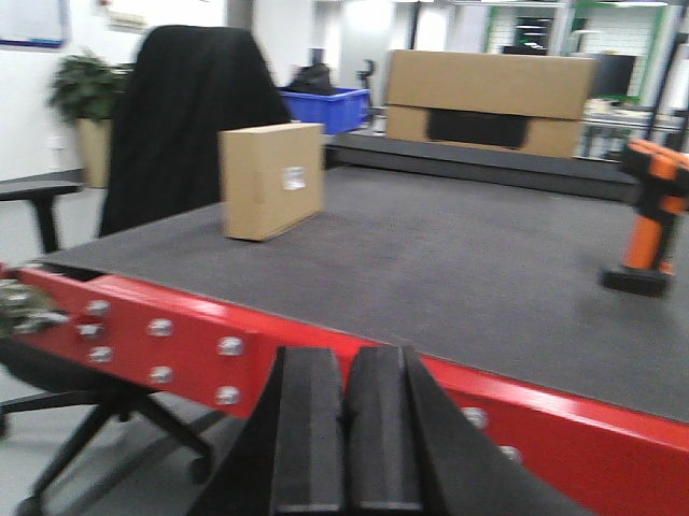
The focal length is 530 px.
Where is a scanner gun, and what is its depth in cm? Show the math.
Position in the image: (654, 220)
Endpoints: (635, 294), (661, 147)
Size in the image = √((661 - 635)² + (294 - 147)²) = 149 px
True size ≈ 17.1 cm
Distance from the camera = focal length · true size / size in the image = 530 · 17.1 / 149 = 60.8 cm
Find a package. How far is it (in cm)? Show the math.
Position in the image: (271, 178)
Endpoints: (272, 126), (272, 237)
Size in the image = 237 - 126 = 111 px
True size ≈ 15.4 cm
Distance from the camera = focal length · true size / size in the image = 530 · 15.4 / 111 = 73.5 cm
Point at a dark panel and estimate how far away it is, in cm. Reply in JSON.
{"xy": [477, 128], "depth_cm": 171.0}
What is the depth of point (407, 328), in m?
0.490
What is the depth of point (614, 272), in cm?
64.1
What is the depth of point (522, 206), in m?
1.005
